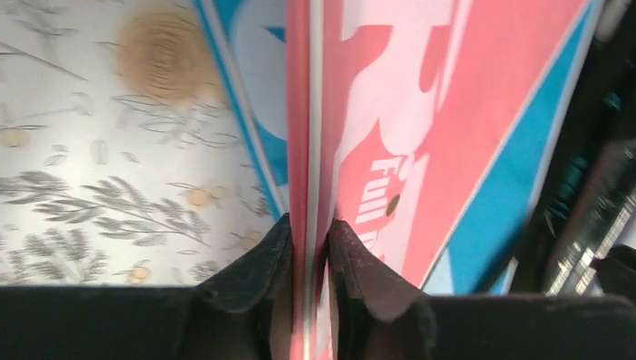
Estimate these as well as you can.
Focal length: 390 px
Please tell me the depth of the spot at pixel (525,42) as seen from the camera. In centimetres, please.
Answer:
I'd estimate 20.8 centimetres.
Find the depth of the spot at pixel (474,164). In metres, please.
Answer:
Close to 0.234 metres.
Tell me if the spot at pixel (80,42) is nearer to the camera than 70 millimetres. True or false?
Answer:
false
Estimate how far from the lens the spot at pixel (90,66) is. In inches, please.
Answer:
Looks like 6.7 inches.
